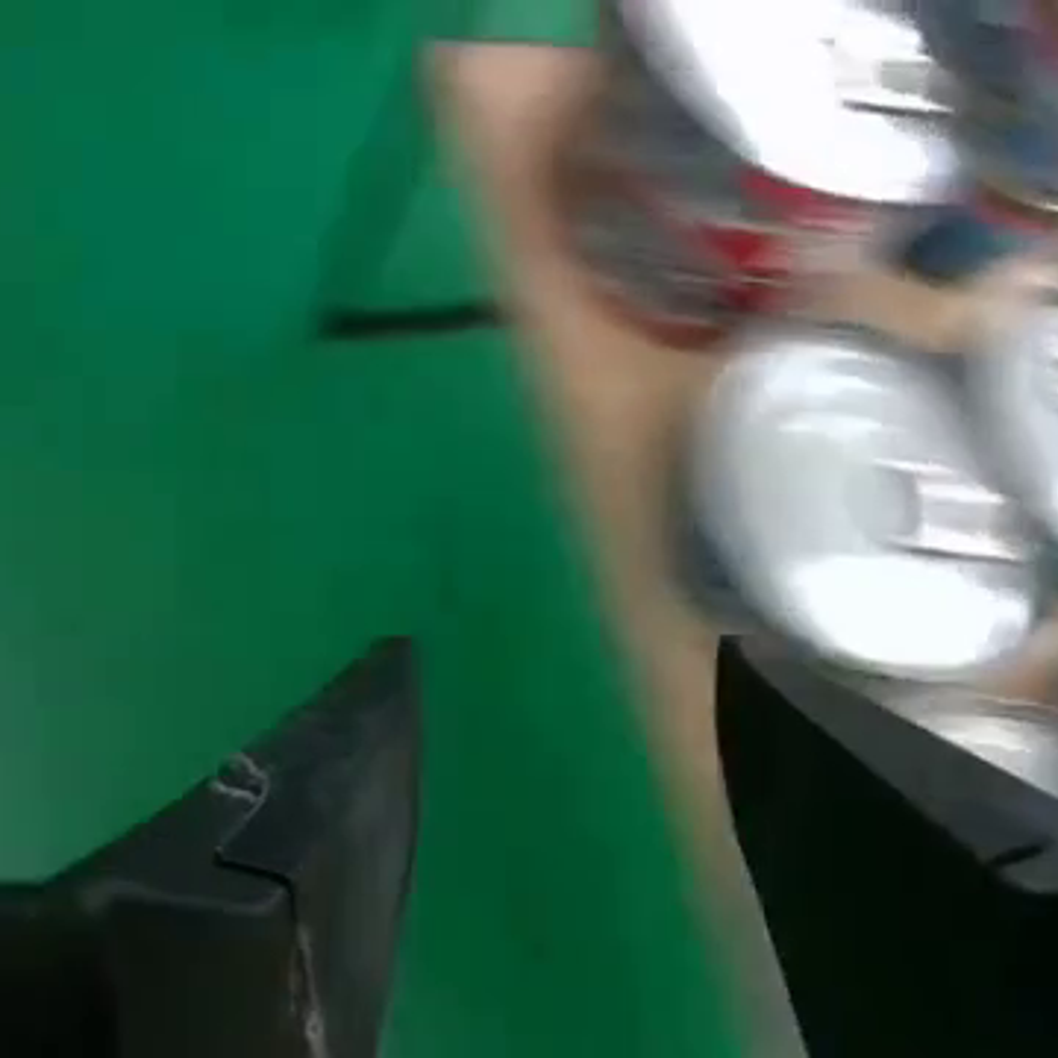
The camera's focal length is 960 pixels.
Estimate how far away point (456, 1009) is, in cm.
30.7
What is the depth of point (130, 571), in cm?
32.1
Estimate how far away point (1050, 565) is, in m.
0.23
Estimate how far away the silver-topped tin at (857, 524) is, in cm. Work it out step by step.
Physical size ~ 8.2 cm
Opposite edges: (752, 334), (941, 676)
Apparent size = sqrt((941 - 752)**2 + (676 - 334)**2) = 391 px
Depth = focal length * physical size / apparent size = 960 * 8.2 / 391 = 20.1 cm
